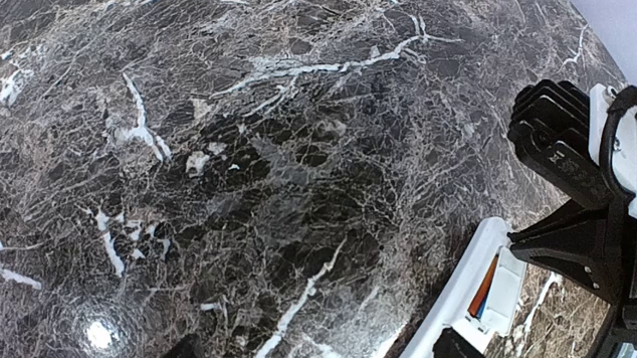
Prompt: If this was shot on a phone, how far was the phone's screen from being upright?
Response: 68°.

